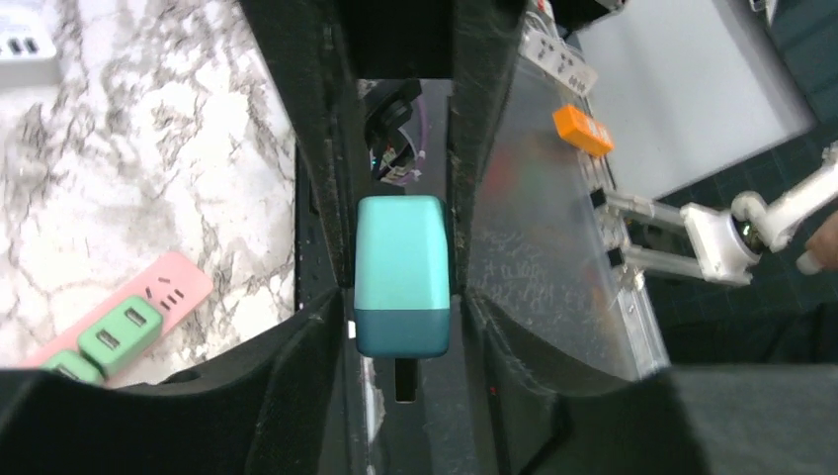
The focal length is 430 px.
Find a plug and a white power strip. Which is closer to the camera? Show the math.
Plug: pixel (126, 331), depth ~ 25.2 cm
White power strip: pixel (30, 68), depth ~ 32.8 cm
Depths: 25.2 < 32.8
Closer: plug
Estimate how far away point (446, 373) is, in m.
0.446
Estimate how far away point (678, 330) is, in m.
1.116
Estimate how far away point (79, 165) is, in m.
0.338
